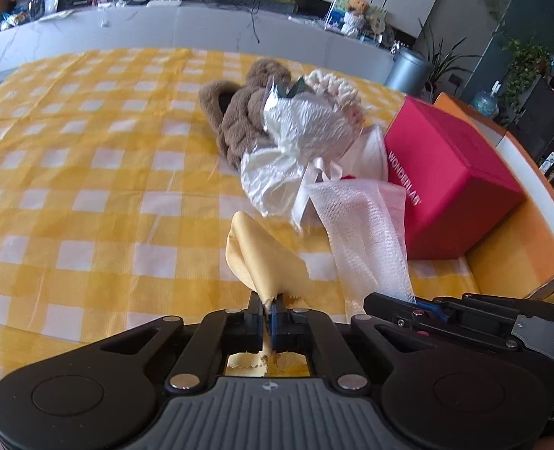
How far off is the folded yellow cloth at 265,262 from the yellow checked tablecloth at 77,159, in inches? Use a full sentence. The actual distance between the yellow checked tablecloth at 77,159 and the folded yellow cloth at 265,262 is close to 8.8 in.
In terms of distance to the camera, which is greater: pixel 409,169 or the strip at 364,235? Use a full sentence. Of pixel 409,169 and the strip at 364,235, the more distant from the viewpoint is pixel 409,169.
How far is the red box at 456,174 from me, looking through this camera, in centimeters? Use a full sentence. The camera sees the red box at 456,174 at a depth of 18.2 cm.
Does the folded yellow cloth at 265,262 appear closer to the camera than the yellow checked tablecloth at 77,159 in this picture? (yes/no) yes
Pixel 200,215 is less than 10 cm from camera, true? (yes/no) no
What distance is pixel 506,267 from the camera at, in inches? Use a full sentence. Measured from the camera, pixel 506,267 is 9.0 in away.
